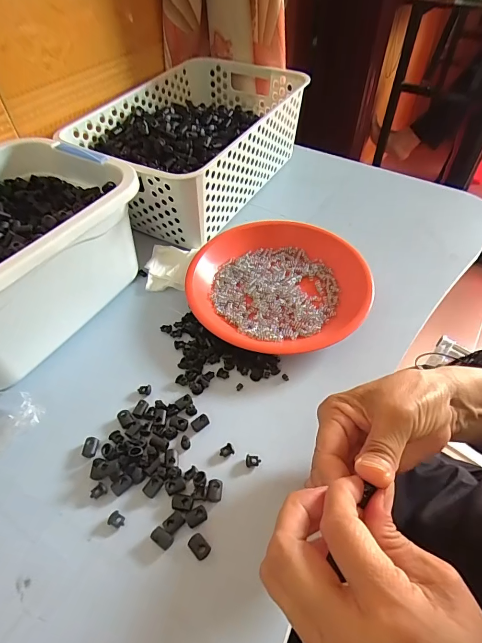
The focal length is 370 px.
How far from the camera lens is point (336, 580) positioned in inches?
6.66

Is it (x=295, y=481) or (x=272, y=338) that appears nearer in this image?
(x=295, y=481)

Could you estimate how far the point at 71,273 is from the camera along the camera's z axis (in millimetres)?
367

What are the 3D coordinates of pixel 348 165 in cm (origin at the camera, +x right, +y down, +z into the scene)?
(16.9, -24.5, 57.8)

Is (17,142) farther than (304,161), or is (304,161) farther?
(304,161)

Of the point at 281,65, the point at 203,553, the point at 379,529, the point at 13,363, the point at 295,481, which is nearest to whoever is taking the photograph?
the point at 379,529

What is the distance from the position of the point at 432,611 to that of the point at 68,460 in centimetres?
26.4

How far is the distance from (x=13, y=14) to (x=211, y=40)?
281mm

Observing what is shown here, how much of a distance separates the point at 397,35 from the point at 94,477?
1.590 metres

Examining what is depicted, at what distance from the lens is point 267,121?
454 mm

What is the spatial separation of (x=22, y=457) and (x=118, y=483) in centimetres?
8.3

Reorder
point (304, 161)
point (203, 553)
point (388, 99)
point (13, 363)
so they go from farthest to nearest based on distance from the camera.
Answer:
point (388, 99), point (304, 161), point (13, 363), point (203, 553)

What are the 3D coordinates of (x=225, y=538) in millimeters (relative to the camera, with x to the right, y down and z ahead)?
(-11, 156, 264)

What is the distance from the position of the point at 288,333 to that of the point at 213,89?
1.469ft

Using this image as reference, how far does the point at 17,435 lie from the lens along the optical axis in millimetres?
304

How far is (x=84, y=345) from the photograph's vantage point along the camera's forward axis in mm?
369

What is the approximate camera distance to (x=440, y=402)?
0.245 metres

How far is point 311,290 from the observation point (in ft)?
1.352

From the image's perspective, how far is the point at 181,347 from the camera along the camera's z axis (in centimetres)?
37.1

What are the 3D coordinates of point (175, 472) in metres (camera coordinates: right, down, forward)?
(-0.051, 0.118, 0.288)

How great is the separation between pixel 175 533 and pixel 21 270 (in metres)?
0.223

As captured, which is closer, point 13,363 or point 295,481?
point 295,481

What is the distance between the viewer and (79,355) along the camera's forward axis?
360 mm
